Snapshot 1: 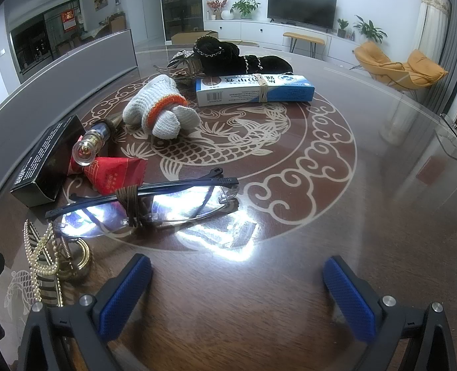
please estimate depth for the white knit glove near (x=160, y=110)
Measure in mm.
172
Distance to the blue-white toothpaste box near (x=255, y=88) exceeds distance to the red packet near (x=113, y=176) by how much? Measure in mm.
85
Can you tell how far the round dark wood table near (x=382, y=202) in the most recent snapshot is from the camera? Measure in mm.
139
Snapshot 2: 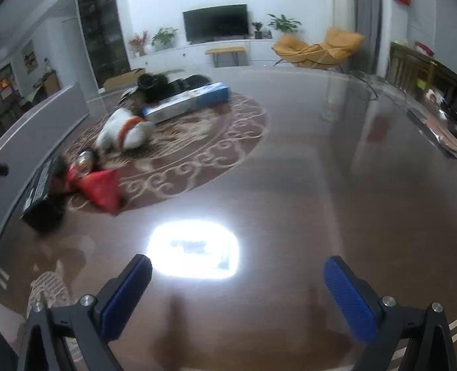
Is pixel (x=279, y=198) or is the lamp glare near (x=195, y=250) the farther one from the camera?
pixel (x=279, y=198)
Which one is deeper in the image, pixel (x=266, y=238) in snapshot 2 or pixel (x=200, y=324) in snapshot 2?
pixel (x=266, y=238) in snapshot 2
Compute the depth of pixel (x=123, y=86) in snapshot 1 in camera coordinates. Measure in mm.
320
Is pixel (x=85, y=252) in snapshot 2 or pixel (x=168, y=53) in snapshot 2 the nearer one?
pixel (x=85, y=252) in snapshot 2
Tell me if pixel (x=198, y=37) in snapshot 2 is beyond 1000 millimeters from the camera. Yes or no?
Yes
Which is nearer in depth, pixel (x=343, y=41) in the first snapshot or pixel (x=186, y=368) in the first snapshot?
pixel (x=186, y=368) in the first snapshot
